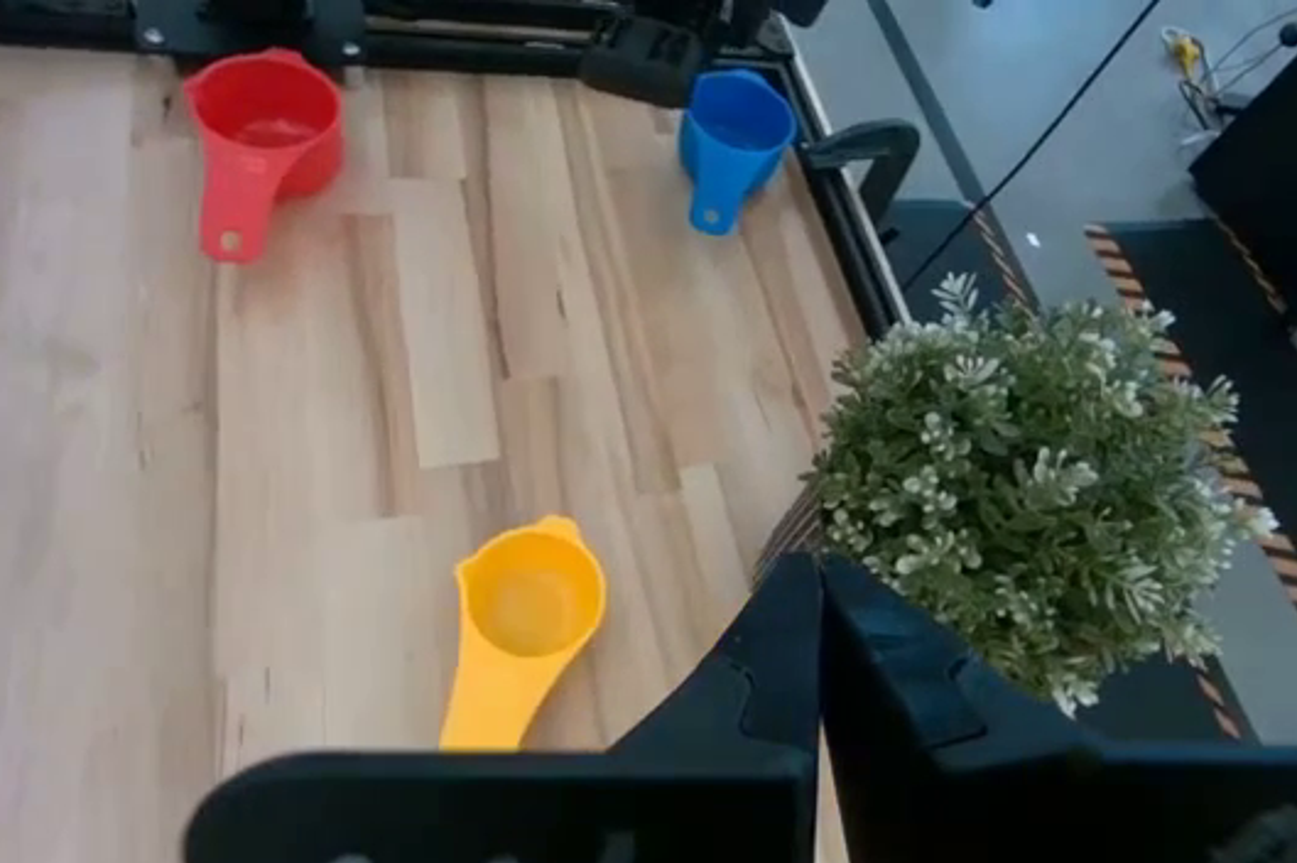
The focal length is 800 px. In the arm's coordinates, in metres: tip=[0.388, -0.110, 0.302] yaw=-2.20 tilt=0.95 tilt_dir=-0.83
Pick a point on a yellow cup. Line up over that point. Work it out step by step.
Yellow cup: pixel (533, 579)
Going straight down, the gripper lands at: (590, 833)
Gap right in the image ≈ -0.043 m
Gap up in the image ≈ 0.111 m
Image right, in the arm's axes = (cos(yaw), sin(yaw)) = (cos(-2.20), sin(-2.20)) = (-0.589, -0.808)
Image up, in the arm's axes = (-sin(yaw), cos(yaw)) = (0.808, -0.589)
Move = gap right × image right + gap up × image up = -0.043 × (-0.589, -0.808) + 0.111 × (0.808, -0.589) = (0.115, -0.031) m
Goal = tip + move = (0.388, -0.110) + (0.115, -0.031) = (0.503, -0.141) m
Length of the move = √(0.115² + (-0.031)²) = 0.119 m
Lined up before moving (within 0.02 m)? 0.119 ≥ 0.02, so no
